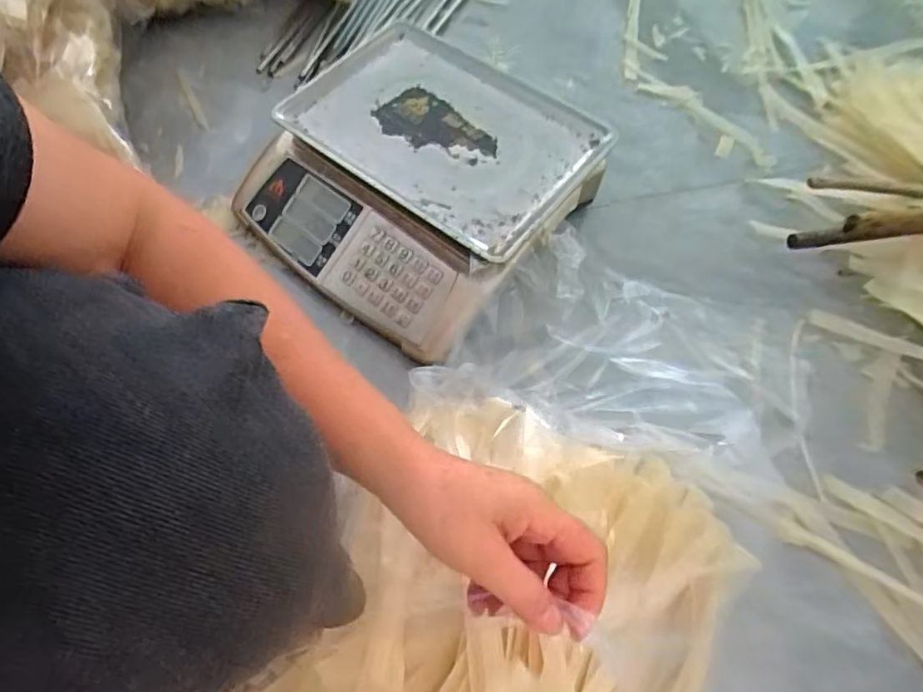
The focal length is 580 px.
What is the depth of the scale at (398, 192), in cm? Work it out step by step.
Opposite edges: (512, 75), (315, 289)
Actual span ≈ 35.5 cm
Span in the image = √((512 - 315)² + (289 - 75)²) = 291 px
Distance from the camera = focal length × actual span / span in the image = 580 × 35.5 / 291 = 70.8 cm
